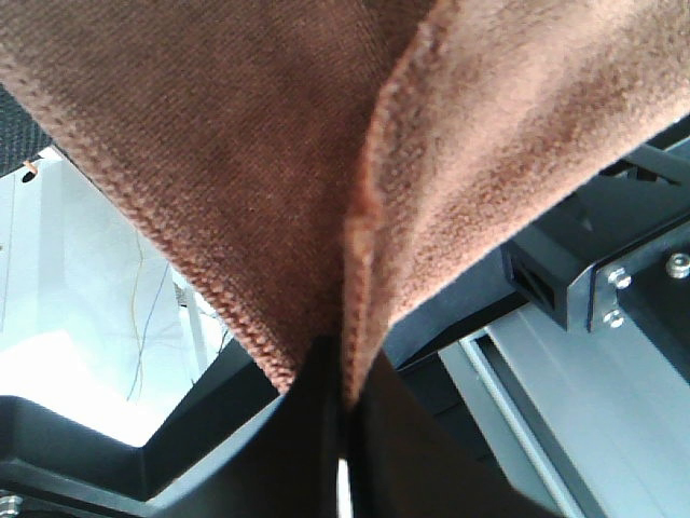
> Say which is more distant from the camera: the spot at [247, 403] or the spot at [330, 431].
the spot at [247, 403]
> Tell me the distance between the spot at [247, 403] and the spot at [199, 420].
1.0 in
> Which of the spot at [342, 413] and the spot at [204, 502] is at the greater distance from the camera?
the spot at [342, 413]
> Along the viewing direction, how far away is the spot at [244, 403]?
10.5 in
